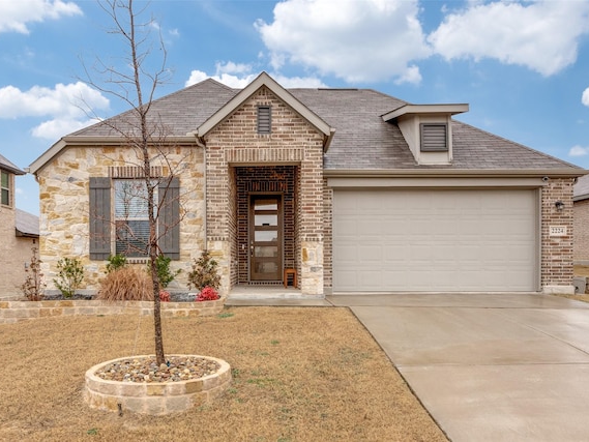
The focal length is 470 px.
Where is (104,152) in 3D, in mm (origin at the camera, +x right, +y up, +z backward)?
(-4190, 1504, -10430)

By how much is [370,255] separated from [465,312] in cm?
290

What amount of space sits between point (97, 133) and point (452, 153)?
27.5 feet

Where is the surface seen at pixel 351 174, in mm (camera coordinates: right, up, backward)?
(1281, 1049, -10574)

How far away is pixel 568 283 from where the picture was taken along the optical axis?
35.8 feet

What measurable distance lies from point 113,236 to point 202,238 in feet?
6.20

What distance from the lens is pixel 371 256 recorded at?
1085cm

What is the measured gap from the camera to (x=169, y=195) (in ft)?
33.4

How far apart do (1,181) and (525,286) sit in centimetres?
1923

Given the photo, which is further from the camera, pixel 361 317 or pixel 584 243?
pixel 584 243

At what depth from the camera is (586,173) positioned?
10950mm

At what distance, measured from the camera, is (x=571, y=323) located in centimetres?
755

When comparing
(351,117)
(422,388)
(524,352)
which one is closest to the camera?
(422,388)

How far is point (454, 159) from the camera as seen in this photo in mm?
11242

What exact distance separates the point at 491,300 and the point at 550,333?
2926 mm

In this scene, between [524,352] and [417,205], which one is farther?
[417,205]

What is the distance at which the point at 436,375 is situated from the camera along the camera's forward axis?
5034 mm

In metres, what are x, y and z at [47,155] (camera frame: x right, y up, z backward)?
(-5.37, 1.42, -10.32)

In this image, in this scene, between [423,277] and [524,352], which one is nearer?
[524,352]

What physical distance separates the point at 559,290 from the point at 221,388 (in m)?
9.36

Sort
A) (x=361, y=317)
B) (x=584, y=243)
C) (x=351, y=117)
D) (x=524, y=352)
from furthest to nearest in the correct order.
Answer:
(x=584, y=243)
(x=351, y=117)
(x=361, y=317)
(x=524, y=352)

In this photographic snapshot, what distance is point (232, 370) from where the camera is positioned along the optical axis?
206 inches

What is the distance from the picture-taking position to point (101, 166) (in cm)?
1042
